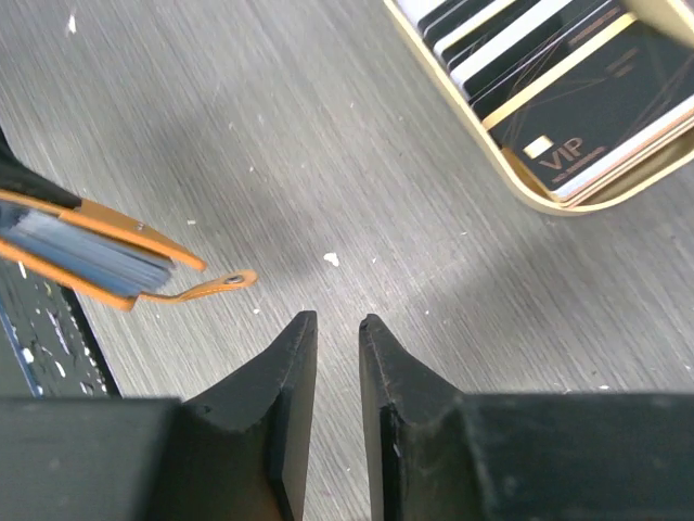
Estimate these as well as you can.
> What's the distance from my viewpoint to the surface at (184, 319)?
Approx. 0.326 m.
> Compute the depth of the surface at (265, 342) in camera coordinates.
Approx. 0.309 m.
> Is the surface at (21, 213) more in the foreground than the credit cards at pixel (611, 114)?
Yes.
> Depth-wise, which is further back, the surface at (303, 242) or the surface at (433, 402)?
The surface at (303, 242).
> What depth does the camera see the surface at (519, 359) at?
Approx. 0.265 m.
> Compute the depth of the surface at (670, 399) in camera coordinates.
Approx. 0.034 m.
